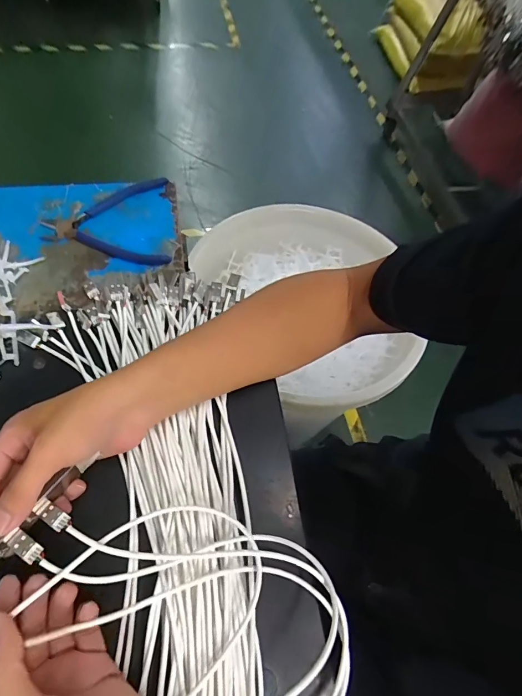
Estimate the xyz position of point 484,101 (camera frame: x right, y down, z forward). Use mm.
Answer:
(772, -867, 1606)

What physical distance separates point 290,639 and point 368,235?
856 millimetres

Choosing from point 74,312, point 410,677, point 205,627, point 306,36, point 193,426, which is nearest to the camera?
point 205,627

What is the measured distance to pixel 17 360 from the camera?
0.333 meters

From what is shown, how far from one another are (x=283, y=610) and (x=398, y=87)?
2375 mm

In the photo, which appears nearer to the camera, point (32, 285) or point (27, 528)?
point (27, 528)

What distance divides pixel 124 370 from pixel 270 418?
0.143m

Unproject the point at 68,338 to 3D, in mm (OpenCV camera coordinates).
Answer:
(-189, -7, 353)

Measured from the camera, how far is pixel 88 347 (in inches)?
13.81

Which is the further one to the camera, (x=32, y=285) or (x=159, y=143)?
(x=159, y=143)

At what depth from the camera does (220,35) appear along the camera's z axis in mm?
2282

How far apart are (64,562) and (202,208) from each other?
1.665m

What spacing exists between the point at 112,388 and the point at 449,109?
7.723 feet

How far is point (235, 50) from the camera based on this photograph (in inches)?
89.54

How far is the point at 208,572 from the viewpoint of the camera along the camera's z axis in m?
0.254

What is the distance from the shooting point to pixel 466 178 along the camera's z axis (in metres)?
1.809

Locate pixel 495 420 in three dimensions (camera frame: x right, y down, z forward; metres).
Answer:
(0.170, 0.057, 0.313)

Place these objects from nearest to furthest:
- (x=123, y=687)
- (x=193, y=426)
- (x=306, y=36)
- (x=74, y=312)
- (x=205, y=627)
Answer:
(x=123, y=687) < (x=205, y=627) < (x=193, y=426) < (x=74, y=312) < (x=306, y=36)

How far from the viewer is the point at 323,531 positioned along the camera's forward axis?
487 millimetres

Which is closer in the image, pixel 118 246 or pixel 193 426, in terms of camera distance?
pixel 193 426

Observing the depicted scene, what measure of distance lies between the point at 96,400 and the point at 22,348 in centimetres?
15.7

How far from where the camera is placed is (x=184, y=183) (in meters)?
1.790

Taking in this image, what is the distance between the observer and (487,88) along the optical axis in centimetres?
156.7
